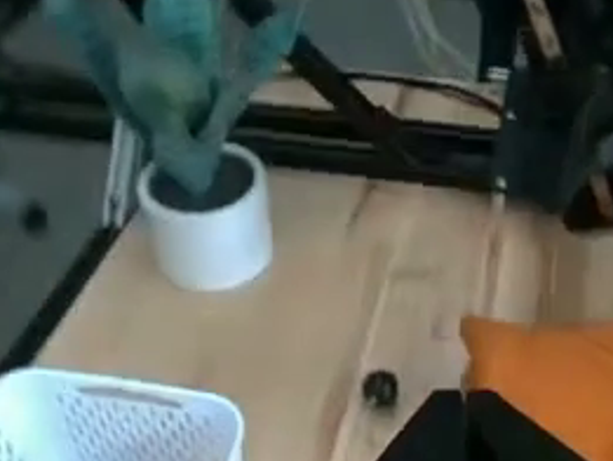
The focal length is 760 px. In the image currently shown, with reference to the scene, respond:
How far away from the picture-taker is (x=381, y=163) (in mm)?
720

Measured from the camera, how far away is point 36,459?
472 mm

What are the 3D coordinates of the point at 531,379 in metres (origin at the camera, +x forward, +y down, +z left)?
(0.470, 0.095, -0.144)

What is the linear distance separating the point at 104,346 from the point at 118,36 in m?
0.222

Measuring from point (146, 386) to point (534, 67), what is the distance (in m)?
0.284

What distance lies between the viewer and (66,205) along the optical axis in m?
2.062

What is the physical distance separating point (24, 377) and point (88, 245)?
0.755ft

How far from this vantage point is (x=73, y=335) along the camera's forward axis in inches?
22.81

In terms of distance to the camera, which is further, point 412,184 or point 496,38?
point 412,184

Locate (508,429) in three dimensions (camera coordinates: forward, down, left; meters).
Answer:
(0.087, 0.024, -0.024)

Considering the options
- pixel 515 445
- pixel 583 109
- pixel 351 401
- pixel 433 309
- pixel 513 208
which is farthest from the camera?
pixel 513 208

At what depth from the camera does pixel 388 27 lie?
7.779 feet

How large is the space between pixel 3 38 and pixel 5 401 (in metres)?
0.493

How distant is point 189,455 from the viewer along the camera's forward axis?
454 mm

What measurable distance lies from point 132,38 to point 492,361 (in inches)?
11.65

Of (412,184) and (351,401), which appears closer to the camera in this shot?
(351,401)

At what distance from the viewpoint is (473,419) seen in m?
0.091

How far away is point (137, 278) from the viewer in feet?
2.041

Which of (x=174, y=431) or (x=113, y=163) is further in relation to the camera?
(x=113, y=163)

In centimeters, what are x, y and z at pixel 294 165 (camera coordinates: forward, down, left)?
(73.9, -6.0, 0.9)

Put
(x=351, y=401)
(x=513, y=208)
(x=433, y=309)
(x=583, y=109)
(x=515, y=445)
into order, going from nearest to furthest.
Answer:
(x=515, y=445) < (x=583, y=109) < (x=351, y=401) < (x=433, y=309) < (x=513, y=208)

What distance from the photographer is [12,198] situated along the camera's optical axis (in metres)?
2.056

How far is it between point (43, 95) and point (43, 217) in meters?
1.274
